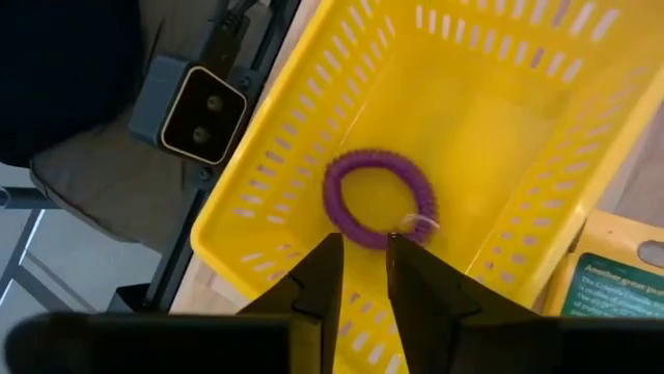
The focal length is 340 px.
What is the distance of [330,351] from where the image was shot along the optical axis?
0.076 metres

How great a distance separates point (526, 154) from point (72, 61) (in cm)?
54.5

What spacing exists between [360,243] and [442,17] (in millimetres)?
110

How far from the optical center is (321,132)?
16.5 cm

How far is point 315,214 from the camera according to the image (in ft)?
0.575

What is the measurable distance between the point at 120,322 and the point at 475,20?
0.160 metres

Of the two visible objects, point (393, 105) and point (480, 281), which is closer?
point (480, 281)

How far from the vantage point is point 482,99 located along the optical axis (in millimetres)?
160

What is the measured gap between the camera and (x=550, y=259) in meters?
0.093

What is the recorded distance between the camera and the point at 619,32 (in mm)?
110

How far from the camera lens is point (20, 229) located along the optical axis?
1.546m

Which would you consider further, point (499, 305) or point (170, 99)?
point (170, 99)

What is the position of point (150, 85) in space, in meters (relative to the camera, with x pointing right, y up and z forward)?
(-0.087, 0.049, 0.161)

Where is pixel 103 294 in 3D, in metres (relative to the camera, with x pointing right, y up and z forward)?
(-0.914, -0.425, 1.332)

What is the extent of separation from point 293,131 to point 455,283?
10.3 centimetres

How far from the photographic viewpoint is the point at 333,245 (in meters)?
0.093

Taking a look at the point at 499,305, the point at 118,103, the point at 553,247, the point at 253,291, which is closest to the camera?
the point at 499,305
